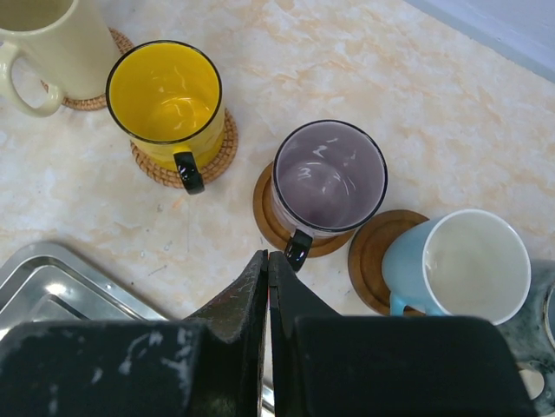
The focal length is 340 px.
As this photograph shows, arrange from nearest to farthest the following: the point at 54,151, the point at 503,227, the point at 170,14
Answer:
the point at 503,227
the point at 54,151
the point at 170,14

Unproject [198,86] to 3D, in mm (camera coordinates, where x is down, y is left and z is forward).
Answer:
(-115, 73, 313)

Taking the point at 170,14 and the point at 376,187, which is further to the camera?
the point at 170,14

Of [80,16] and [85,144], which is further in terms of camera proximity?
[85,144]

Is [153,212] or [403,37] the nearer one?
[153,212]

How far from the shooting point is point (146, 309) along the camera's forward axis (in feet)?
1.022

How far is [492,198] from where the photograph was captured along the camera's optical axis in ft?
1.215

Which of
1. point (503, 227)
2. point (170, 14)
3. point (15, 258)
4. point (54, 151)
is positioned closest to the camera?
point (503, 227)

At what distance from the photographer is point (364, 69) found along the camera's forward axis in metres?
0.387

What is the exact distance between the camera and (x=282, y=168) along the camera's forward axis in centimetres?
28.7

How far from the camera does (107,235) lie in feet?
1.068

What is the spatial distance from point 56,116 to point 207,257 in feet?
0.695

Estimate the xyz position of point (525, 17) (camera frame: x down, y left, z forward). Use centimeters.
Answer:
(-23.1, -29.6, 40.2)

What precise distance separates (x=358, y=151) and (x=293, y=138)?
58mm

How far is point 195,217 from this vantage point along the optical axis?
337mm

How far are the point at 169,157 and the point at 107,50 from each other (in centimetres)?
13.3

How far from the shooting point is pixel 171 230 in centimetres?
33.2

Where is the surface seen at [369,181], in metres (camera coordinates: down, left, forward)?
(-0.025, -0.077, 0.284)

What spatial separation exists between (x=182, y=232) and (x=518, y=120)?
1.311ft

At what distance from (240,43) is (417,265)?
11.83 inches

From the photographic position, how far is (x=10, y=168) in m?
0.329

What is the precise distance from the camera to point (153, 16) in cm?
37.6

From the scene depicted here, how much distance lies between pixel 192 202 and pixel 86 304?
0.442 ft
